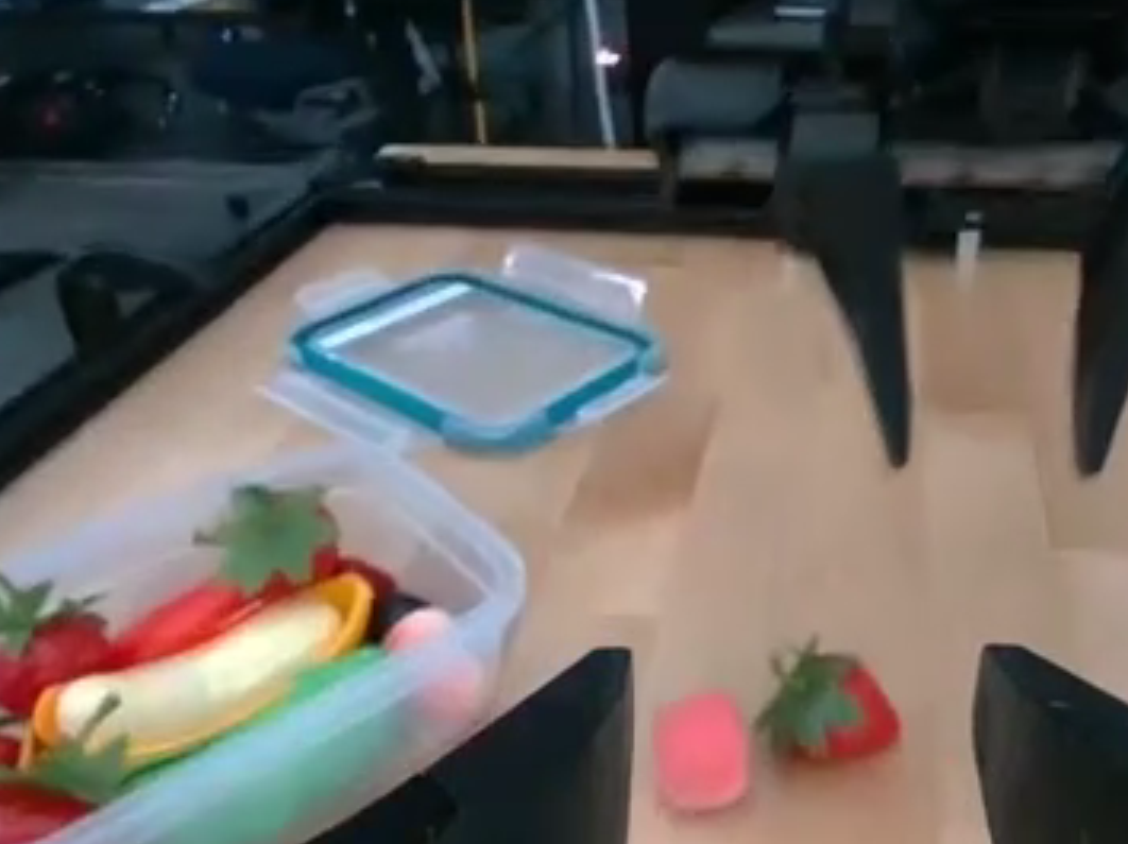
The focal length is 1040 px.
Prompt: Give me the width of the strawberry seen at 830,718, please. Measure in cm.
Response: around 3.5 centimeters

Prompt: How far away from the viewer does the strawberry seen at 830,718 sit (cm)?
Response: around 28.8 centimeters

